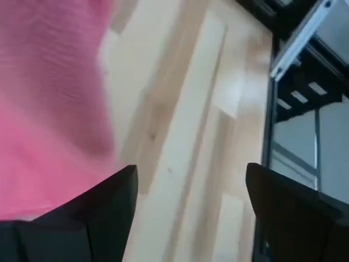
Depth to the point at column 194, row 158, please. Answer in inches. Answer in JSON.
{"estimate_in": 10.3}
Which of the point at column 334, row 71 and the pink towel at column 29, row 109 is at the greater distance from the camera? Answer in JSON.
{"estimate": "point at column 334, row 71"}
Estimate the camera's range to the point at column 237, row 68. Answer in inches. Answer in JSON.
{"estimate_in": 13.9}
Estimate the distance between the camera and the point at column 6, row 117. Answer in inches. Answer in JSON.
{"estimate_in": 7.0}
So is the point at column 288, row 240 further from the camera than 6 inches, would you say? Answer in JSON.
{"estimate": false}
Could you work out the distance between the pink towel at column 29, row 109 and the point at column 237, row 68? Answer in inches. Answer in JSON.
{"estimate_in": 11.0}
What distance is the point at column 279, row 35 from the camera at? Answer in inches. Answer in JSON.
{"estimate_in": 17.5}
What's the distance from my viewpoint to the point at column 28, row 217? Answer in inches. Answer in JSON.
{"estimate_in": 6.6}
